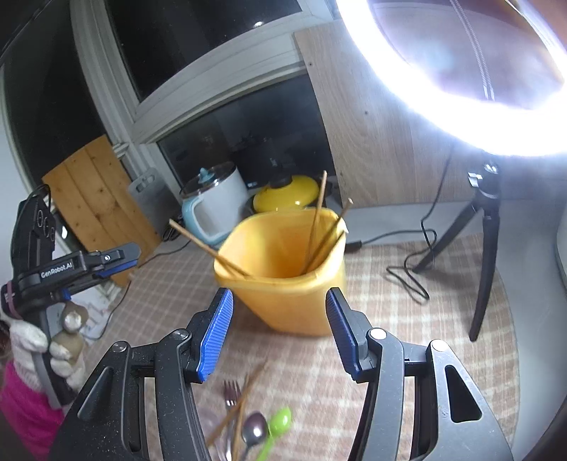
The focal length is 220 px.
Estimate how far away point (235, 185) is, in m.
0.510
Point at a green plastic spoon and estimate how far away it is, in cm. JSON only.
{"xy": [280, 423], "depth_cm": 18.7}
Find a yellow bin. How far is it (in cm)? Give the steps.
Position in the image: (268, 244)
Endpoints: (279, 331), (280, 210)
Size in pixels = √((280 - 279)² + (331 - 210)²) = 121 px
True size ≈ 16.3 cm
Distance from the camera = focal length · true size / size in pixels = 220 · 16.3 / 121 = 29.6 cm
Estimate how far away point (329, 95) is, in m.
0.347
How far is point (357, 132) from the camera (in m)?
0.372
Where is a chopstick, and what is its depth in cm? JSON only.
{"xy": [227, 263], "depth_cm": 24.9}
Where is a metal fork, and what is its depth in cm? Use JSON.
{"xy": [231, 386], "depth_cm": 24.7}
